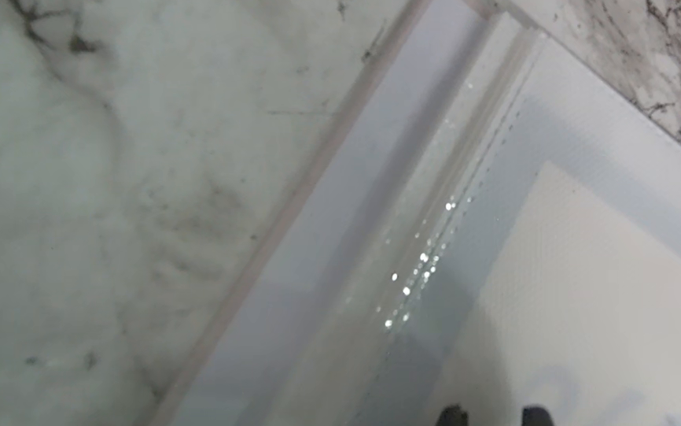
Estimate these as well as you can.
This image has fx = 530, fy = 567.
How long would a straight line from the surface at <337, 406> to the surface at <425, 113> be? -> Approx. 5.3 cm
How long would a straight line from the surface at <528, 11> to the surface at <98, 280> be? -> Approx. 9.7 cm
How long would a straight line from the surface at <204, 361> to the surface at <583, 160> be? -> Approx. 8.0 cm
